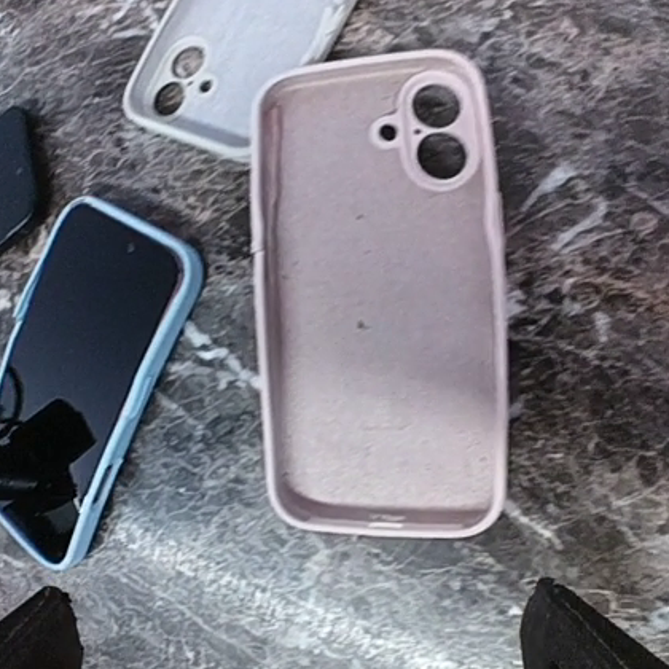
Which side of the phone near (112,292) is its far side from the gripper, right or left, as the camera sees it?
left
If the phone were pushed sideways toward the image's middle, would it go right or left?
right
